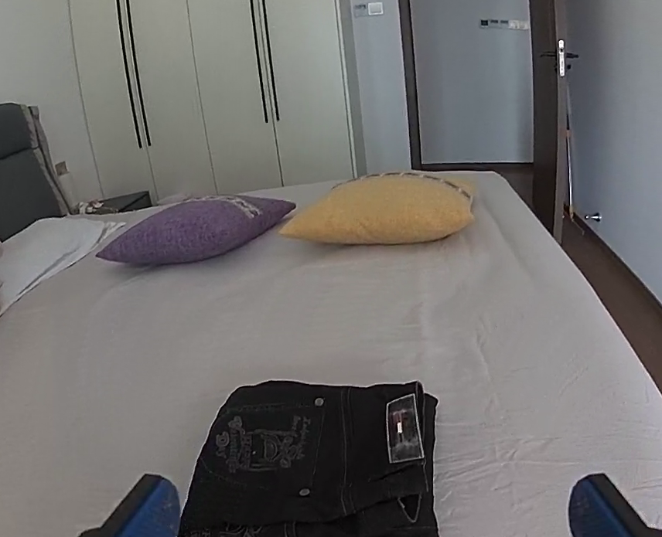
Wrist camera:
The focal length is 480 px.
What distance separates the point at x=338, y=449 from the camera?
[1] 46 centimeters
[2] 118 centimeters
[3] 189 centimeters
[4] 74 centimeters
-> [1]
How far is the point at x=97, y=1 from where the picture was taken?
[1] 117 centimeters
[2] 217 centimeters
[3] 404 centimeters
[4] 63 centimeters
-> [2]
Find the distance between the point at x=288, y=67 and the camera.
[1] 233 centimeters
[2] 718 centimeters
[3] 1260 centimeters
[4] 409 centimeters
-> [1]
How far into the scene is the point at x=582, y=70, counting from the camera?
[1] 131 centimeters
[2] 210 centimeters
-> [2]
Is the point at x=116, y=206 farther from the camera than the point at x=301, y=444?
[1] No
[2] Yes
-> [2]
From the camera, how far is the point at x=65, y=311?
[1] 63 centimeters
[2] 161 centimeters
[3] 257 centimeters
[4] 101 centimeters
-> [4]
